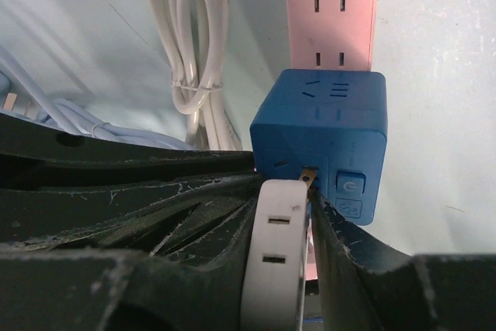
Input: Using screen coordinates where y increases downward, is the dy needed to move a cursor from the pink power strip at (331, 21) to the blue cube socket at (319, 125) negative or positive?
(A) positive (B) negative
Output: A
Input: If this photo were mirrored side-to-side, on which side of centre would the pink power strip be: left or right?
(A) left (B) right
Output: A
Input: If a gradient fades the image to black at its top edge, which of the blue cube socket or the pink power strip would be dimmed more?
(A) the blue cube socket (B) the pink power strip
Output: B
